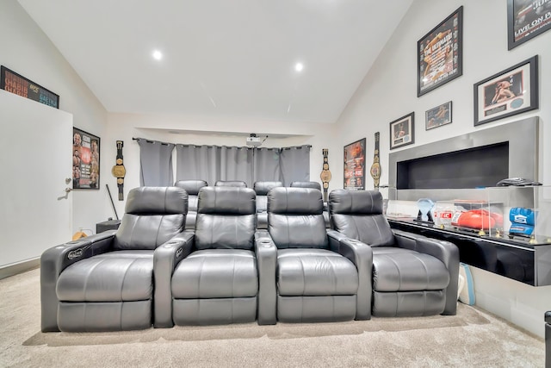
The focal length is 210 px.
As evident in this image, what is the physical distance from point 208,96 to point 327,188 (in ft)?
10.3

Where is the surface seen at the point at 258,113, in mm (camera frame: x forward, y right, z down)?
(4359, -343, -1442)

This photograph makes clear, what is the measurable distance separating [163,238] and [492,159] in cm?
303

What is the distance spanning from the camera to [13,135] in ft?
7.52

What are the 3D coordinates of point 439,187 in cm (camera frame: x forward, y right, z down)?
(239, 184, 4)

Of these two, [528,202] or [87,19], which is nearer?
[528,202]

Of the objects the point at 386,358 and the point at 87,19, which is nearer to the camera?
the point at 386,358

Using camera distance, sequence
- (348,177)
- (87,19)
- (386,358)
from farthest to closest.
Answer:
(348,177) → (87,19) → (386,358)

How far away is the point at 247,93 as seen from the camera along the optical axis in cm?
387

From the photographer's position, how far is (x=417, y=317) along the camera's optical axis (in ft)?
5.36

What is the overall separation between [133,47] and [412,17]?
3771 millimetres

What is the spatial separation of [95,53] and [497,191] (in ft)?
16.5

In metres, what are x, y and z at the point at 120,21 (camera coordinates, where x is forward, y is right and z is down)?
(2.74, -2.00, -2.08)

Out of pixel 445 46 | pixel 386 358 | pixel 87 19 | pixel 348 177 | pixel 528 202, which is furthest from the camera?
pixel 348 177

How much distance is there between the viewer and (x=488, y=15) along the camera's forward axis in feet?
5.97

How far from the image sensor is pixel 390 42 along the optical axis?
3.02m

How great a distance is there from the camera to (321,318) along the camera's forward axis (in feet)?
5.00

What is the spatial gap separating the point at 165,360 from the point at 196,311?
29cm

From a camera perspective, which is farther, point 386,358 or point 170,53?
point 170,53

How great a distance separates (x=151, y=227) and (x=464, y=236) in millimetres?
2660

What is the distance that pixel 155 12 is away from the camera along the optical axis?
105 inches

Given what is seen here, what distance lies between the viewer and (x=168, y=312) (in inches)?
57.2

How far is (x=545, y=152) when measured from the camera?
147 cm
